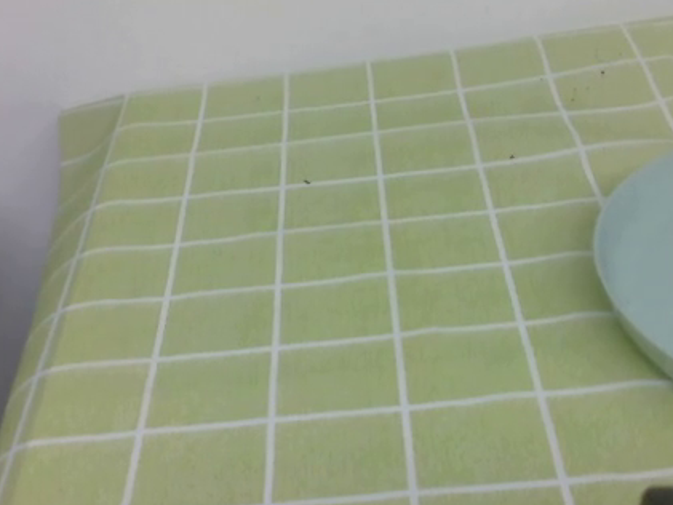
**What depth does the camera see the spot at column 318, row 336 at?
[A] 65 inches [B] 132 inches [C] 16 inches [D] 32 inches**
C

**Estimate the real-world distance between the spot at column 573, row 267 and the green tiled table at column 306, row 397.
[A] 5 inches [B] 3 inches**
A

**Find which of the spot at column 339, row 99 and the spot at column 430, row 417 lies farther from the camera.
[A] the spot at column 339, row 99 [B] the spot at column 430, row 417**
A

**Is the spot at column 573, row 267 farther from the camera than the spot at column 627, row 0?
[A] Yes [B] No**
B

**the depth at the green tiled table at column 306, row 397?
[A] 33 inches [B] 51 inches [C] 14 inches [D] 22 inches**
C

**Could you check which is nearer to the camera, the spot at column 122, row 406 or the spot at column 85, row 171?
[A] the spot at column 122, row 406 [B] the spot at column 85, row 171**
A

